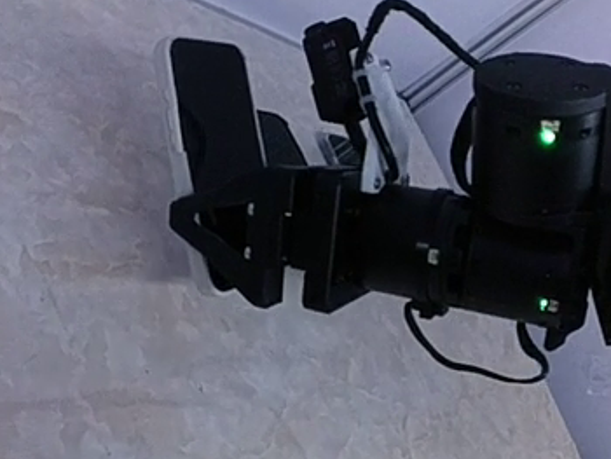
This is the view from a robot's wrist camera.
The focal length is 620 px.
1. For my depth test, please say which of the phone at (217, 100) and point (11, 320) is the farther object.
The phone at (217, 100).
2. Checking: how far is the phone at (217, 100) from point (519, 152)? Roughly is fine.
19 centimeters.
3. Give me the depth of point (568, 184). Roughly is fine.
23 centimeters.
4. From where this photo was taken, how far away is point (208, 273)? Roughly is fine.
32 centimeters.
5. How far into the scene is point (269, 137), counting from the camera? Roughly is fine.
54 centimeters.
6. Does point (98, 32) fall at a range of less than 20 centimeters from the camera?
No.
